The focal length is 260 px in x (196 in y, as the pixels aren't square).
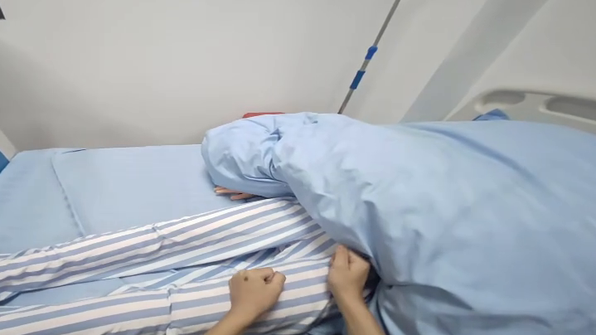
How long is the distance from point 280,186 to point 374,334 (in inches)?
16.16

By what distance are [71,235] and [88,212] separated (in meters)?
0.095

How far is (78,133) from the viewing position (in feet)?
3.666

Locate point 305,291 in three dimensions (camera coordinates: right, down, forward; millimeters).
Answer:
(8, 278, 432)

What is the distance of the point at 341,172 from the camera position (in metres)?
0.481

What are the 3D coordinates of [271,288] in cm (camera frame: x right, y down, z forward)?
(-4.2, 23.9, 36.8)

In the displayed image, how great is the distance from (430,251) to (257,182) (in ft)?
1.324

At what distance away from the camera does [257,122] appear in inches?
28.62

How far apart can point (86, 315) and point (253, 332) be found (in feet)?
0.908

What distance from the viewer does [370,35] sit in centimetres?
136.8

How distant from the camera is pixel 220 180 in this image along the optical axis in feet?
2.448

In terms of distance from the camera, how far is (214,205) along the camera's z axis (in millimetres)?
726

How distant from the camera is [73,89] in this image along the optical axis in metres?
1.009

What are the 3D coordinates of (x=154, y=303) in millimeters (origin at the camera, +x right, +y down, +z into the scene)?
(-231, 295, 350)

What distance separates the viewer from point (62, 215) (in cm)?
52.2

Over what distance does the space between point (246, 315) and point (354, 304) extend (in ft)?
0.539

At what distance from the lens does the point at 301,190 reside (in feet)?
1.756

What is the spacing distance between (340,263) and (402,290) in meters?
0.090
